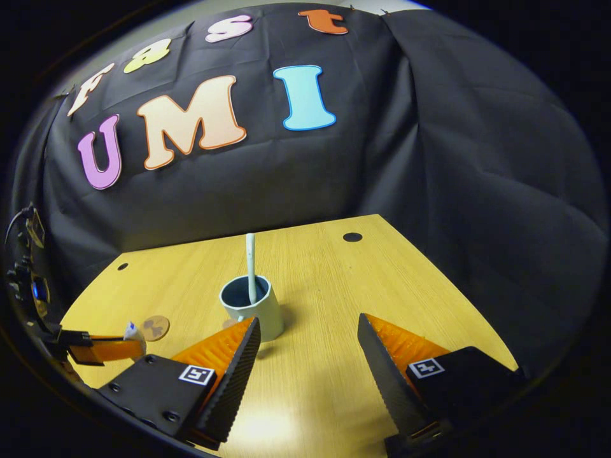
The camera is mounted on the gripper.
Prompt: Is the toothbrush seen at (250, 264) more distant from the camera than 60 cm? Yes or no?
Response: No

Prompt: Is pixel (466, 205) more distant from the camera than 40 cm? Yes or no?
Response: Yes

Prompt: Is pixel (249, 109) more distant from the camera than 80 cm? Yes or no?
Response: No

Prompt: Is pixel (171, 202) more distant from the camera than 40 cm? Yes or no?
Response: Yes

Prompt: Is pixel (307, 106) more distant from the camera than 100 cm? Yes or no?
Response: No

